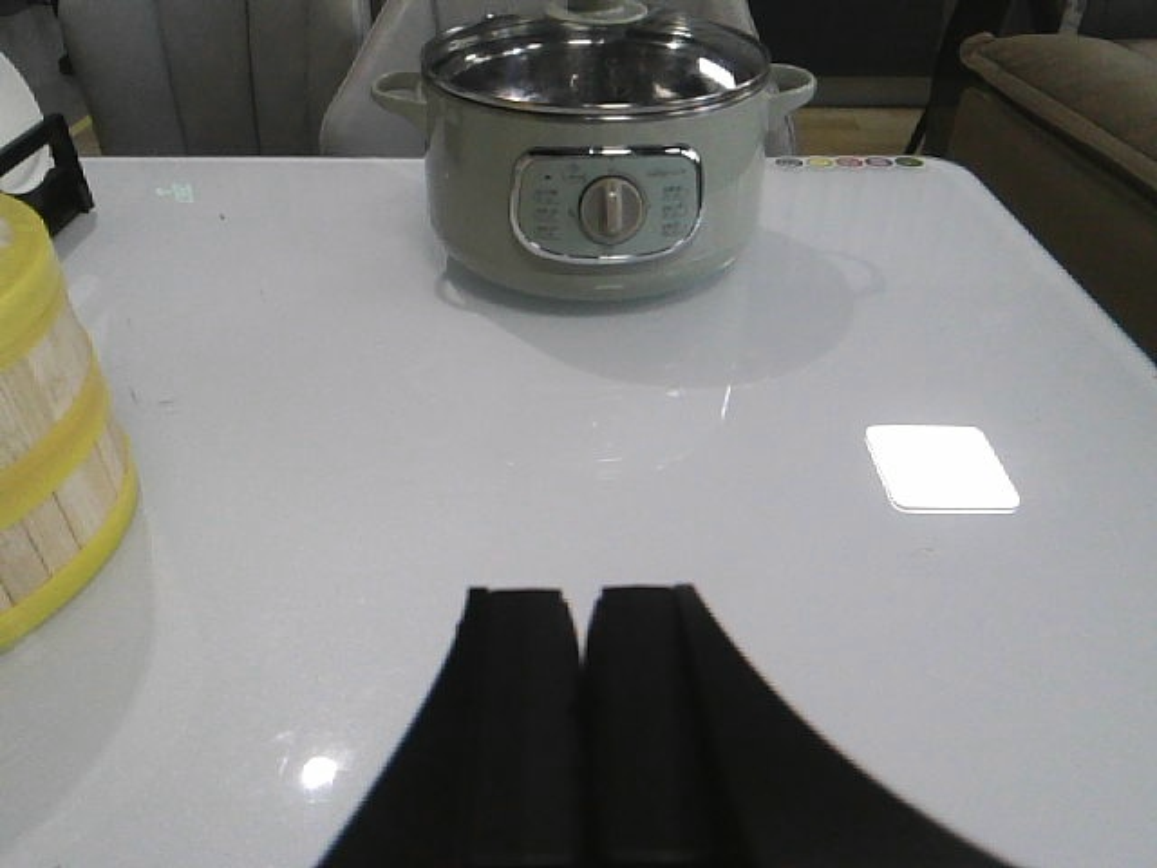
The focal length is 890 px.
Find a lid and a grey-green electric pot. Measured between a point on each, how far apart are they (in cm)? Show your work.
Lid: pixel (503, 67), depth ≈ 63.7 cm
Grey-green electric pot: pixel (597, 149), depth ≈ 53.2 cm
Offset across the image ≈ 10.9 cm
Depth offset = 63.7 - 53.2 = 10.5 cm
Straight-line distance = √(offset across the image² + depth offset²) = √(10.9² + 10.5²) = 15.1 cm
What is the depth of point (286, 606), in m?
0.40
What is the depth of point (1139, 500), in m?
0.47
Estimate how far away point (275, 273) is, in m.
0.66
